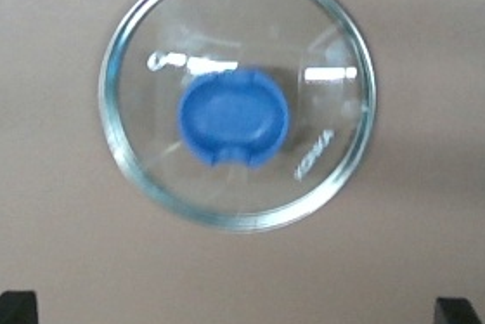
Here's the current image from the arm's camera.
- Would making a life-size cutout of the lid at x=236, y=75 as large as the blue knob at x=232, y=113 really is require scaling it down?
- yes
- Would the lid slide through a gap that the blue knob only barely fits through?
- no
